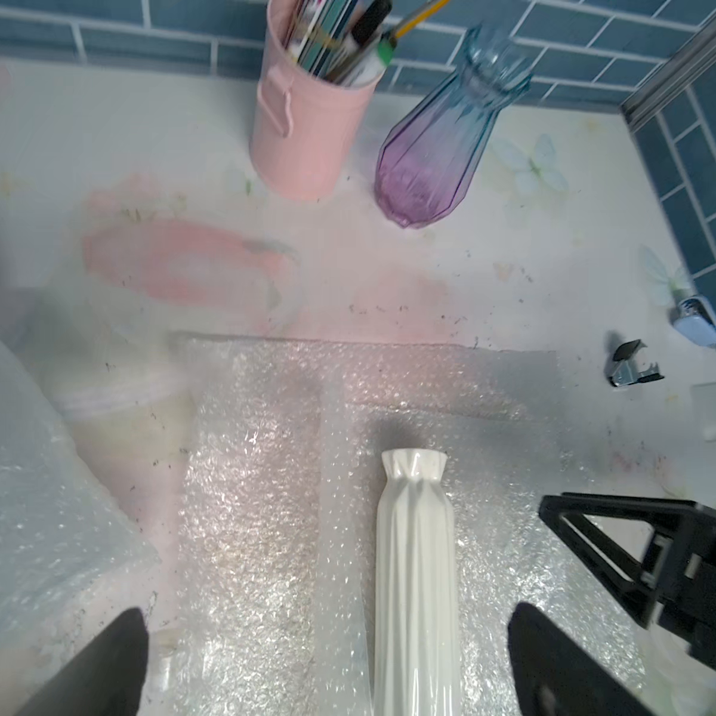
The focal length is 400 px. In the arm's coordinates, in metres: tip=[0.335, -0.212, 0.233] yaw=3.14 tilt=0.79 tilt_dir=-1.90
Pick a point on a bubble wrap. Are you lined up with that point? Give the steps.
Bubble wrap: at (302, 409)
Going straight down, the gripper lands at: (236, 532)
Error right in the picture ~ 0.049 m
Error up in the picture ~ 0.091 m
Picture right, in the arm's axes = (cos(yaw), sin(yaw)) = (cos(3.14), sin(3.14)) = (-1.000, 0.002)
Picture up, in the arm's axes = (-sin(yaw), cos(yaw)) = (-0.002, -1.000)
Move = error right * picture right + error up * picture up = 0.049 * (-1.000, 0.002) + 0.091 * (-0.002, -1.000) = (-0.049, -0.091) m
New position = tip + move = (0.335, -0.212) + (-0.049, -0.091) = (0.286, -0.303) m
Length of the move = sqrt((-0.049)**2 + (-0.091)**2) = 0.103 m
Lined up (within 0.02 m)? 0.103 >= 0.02, so no
